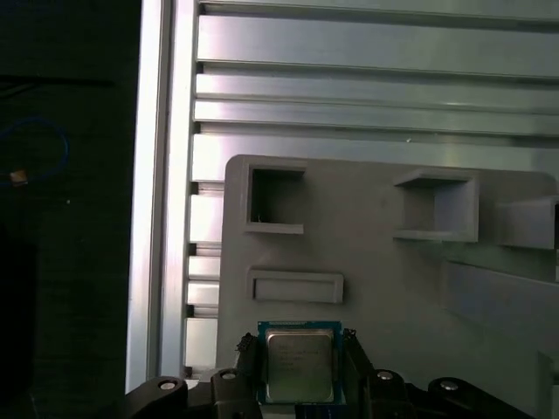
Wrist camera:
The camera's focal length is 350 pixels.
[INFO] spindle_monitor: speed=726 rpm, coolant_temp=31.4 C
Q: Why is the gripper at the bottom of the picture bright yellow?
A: It isn't yellow; it's black.
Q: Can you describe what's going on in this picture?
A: A black gripper at the bottom edge holds a square chip with a metallic lid over a grey plastic fixture with raised pockets. The fixture sits on a ribbed, silvery metal surface. To the left, beyond the metal edge, it is dark, with a thin blue loop faintly visible.
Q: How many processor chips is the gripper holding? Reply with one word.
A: One
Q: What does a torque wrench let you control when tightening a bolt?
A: How much torque is applied
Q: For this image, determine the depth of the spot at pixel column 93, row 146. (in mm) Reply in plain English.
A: Around 1072 millimetres.
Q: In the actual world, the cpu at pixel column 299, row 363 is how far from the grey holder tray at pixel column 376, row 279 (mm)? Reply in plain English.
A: 95 millimetres or so.
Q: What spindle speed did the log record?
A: The log recorded a spindle speed of 726 rpm.
